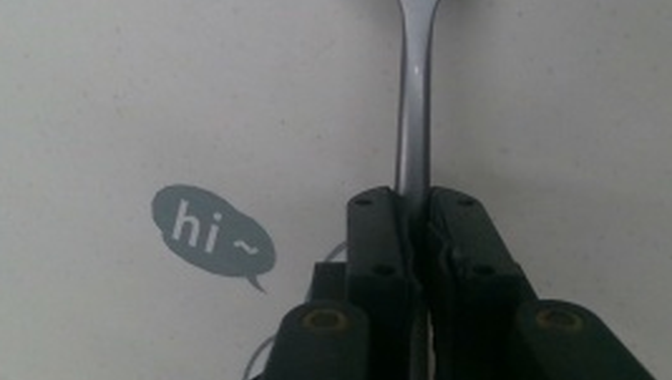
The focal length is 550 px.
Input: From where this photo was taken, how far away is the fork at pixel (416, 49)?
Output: approximately 9.0 centimetres
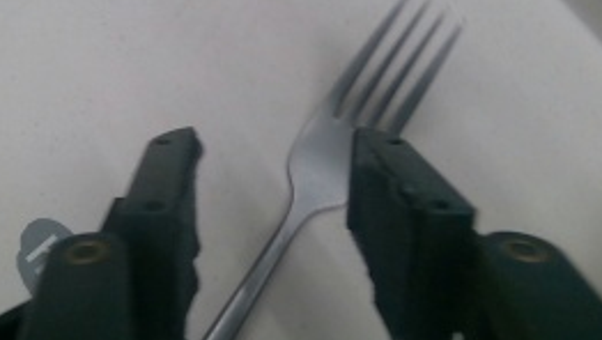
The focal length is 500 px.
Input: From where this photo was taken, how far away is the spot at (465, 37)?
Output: approximately 16.4 centimetres
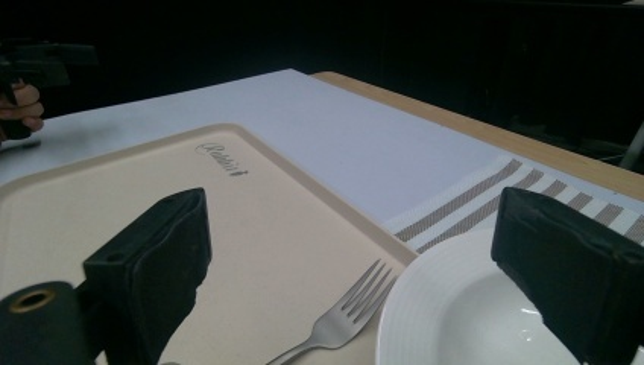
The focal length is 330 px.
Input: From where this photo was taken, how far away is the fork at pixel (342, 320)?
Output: approximately 20.6 centimetres
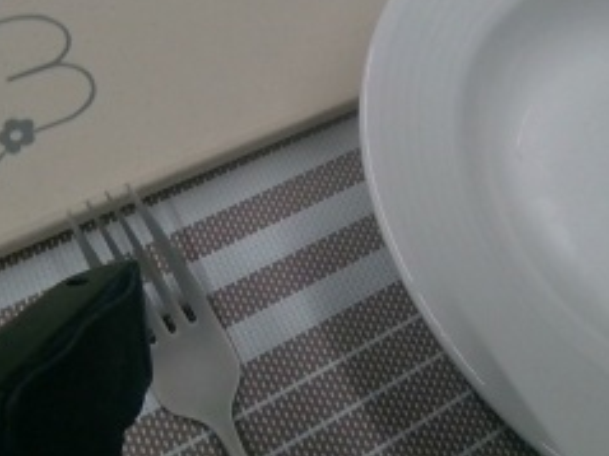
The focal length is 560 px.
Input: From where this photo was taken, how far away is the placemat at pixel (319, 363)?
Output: approximately 15.2 centimetres
